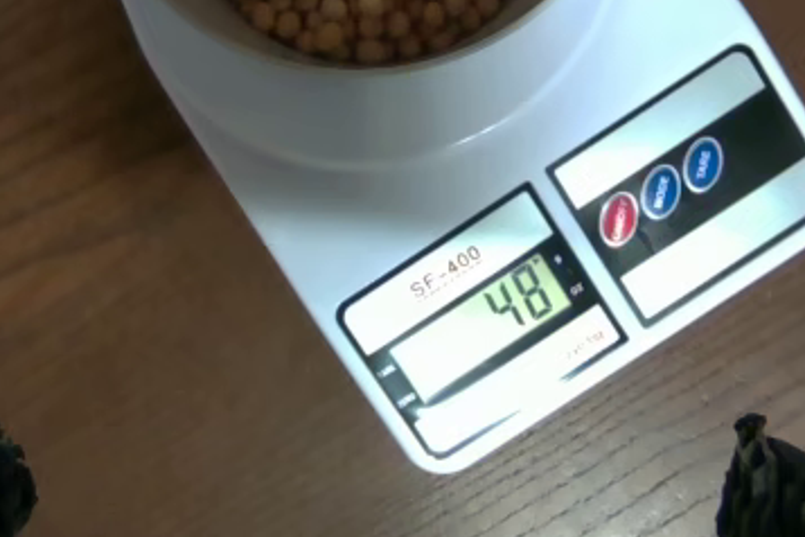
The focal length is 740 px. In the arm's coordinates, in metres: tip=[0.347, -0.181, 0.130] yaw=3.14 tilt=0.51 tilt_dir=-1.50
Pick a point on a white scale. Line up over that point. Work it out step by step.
White scale: at (506, 256)
Spot straight below the gripper: (393, 359)
Error right in the picture ~ 0.032 m
Error up in the picture ~ 0.030 m
Picture right, in the arm's axes = (cos(yaw), sin(yaw)) = (cos(3.14), sin(3.14)) = (-1.000, 0.002)
Picture up, in the arm's axes = (-sin(yaw), cos(yaw)) = (-0.002, -1.000)
Move = error right * picture right + error up * picture up = 0.032 * (-1.000, 0.002) + 0.030 * (-0.002, -1.000) = (-0.032, -0.030) m
New position = tip + move = (0.347, -0.181) + (-0.032, -0.030) = (0.315, -0.211) m
Distance to move = sqrt((-0.032)**2 + (-0.030)**2) = 0.044 m
Lined up before the move (within 0.02 m)? 0.044 >= 0.02, so no
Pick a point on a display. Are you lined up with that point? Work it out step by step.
Display: at (522, 301)
Spot straight below the gripper: (393, 359)
Error right in the picture ~ 0.037 m
Error up in the picture ~ 0.017 m
Picture right, in the arm's axes = (cos(yaw), sin(yaw)) = (cos(3.14), sin(3.14)) = (-1.000, 0.002)
Picture up, in the arm's axes = (-sin(yaw), cos(yaw)) = (-0.002, -1.000)
Move = error right * picture right + error up * picture up = 0.037 * (-1.000, 0.002) + 0.017 * (-0.002, -1.000) = (-0.037, -0.017) m
New position = tip + move = (0.347, -0.181) + (-0.037, -0.017) = (0.310, -0.198) m
Distance to move = sqrt((-0.037)**2 + (-0.017)**2) = 0.041 m
Lined up (within 0.02 m)? 0.041 >= 0.02, so no
